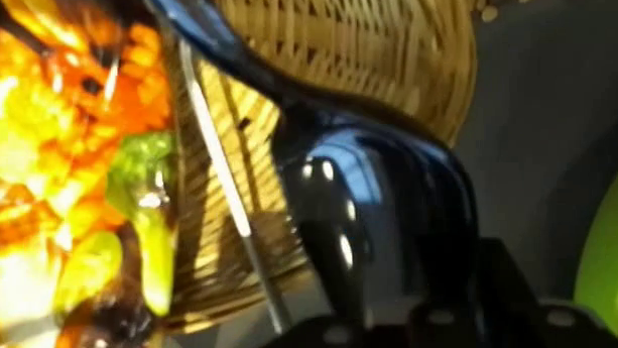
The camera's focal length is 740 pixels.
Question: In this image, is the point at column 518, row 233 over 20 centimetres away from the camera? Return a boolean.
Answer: true

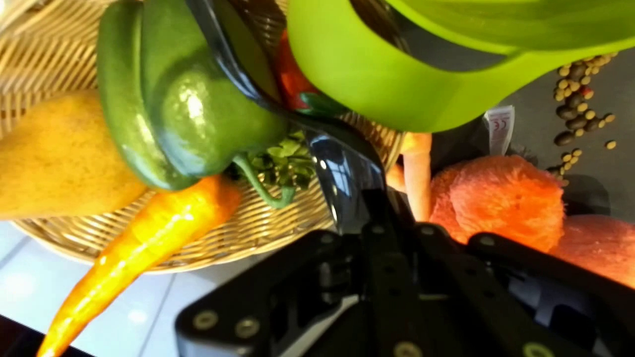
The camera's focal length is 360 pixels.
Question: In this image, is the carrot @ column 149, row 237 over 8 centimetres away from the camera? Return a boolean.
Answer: true

